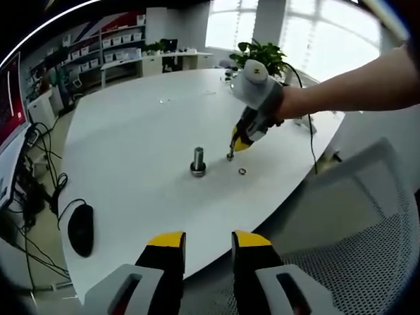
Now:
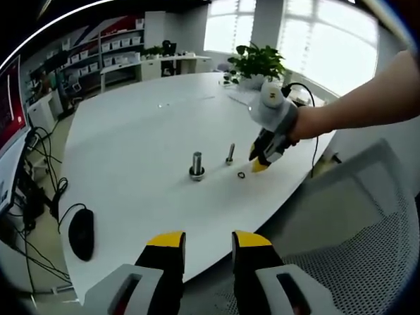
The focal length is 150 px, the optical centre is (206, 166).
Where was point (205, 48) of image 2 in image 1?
[207, 45]
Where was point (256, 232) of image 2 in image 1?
[256, 230]
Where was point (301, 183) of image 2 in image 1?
[303, 180]
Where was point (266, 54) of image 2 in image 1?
[267, 51]
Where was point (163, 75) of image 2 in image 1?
[164, 71]
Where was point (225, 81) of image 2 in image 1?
[227, 77]
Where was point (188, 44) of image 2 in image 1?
[189, 40]
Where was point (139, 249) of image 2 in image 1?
[140, 247]
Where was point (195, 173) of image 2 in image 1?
[196, 169]
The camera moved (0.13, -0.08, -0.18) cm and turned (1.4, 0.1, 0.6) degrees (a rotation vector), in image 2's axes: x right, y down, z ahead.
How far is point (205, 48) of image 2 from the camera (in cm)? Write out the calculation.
In image 1: (207, 45)
Lens distortion: too large to triangulate
Estimated depth ~ 318.7 cm
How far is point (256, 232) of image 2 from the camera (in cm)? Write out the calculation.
In image 1: (256, 230)
Lens distortion: too large to triangulate
Estimated depth ~ 26.2 cm
